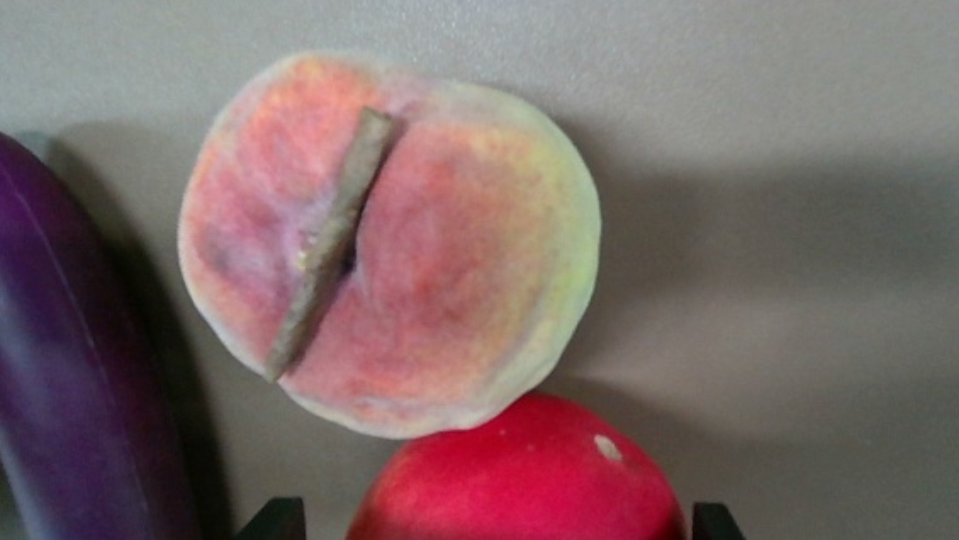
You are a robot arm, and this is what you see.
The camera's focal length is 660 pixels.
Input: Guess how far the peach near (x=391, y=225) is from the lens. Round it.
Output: I'd say 11 cm.
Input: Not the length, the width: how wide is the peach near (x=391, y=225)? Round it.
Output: Roughly 8 cm.
